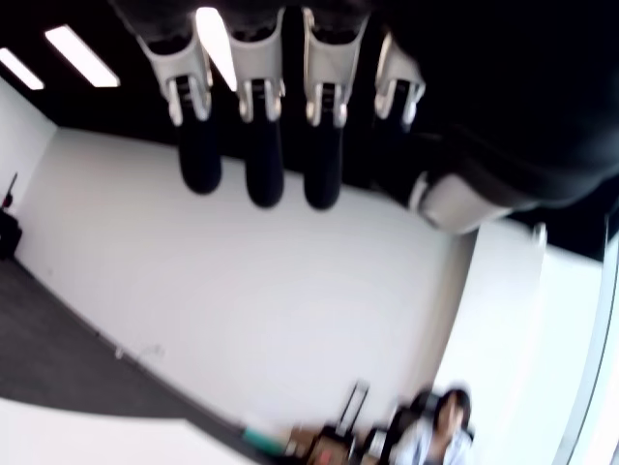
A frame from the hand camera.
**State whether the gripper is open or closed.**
The gripper is open, with its fingers extended.

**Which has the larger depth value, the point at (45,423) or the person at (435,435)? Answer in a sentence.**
The person at (435,435) lies farther out.

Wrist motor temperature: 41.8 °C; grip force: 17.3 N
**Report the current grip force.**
The grip force is 17.3 N.

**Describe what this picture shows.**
A robotic hand with black-tipped fingers hangs into view at the top of a tilted, blurry shot of a white-walled room, with a dark-haired person near some clutter at the bottom.

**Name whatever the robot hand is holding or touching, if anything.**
Nothing

